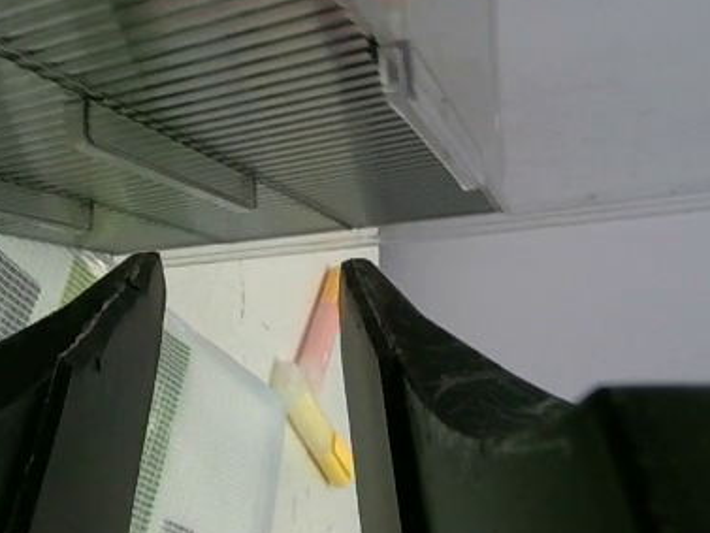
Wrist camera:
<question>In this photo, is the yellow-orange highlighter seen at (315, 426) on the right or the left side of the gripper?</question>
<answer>right</answer>
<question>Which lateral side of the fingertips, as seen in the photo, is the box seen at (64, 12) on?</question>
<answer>left</answer>
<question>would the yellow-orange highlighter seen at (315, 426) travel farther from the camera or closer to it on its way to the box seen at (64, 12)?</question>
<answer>closer</answer>
